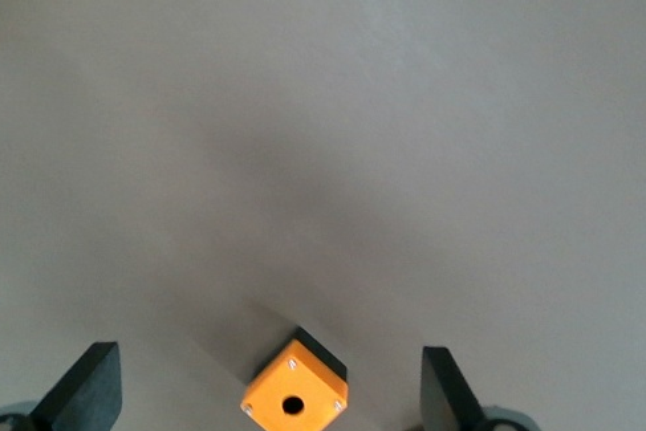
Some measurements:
how much further does the gripper need to advance to be level with the cube seen at x=293, y=395
A) 157 millimetres B) 310 millimetres
-> B
In this wrist-cam shot, should you move up or down to point straight at the cube seen at x=293, y=395?
A) down B) up
-> A
